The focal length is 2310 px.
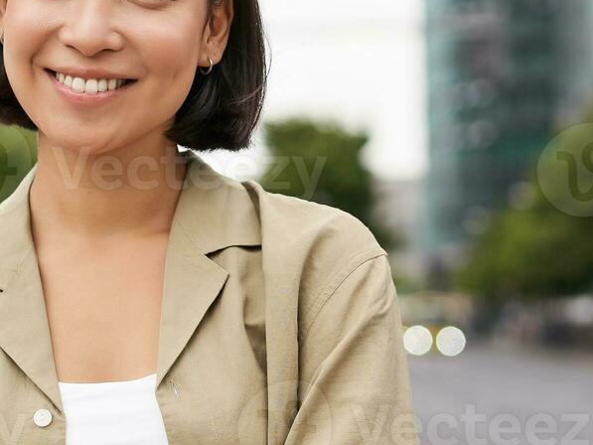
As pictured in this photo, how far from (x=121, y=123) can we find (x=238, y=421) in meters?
0.37

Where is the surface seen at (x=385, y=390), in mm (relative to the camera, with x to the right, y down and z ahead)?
(100, 188, 2602)

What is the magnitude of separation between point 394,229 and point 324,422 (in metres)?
13.5

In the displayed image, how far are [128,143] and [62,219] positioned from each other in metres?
0.14

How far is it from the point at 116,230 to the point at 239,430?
0.31 metres

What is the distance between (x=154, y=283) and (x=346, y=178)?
10.2 metres

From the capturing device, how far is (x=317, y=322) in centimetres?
264

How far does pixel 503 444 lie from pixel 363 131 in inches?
570

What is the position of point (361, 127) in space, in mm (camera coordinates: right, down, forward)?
(383, -565, 13747)

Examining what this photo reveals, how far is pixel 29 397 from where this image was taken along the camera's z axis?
8.57 ft

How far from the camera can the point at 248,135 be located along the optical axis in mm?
2863

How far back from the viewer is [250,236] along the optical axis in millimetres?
2695

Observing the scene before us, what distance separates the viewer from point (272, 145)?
44.5 feet

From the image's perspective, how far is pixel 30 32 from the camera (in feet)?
8.68

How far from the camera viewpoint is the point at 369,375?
2.59 meters

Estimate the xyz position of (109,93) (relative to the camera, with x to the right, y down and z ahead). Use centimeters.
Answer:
(-21, -15, 265)

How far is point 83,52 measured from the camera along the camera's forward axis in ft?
8.62

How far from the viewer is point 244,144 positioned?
2.88 metres
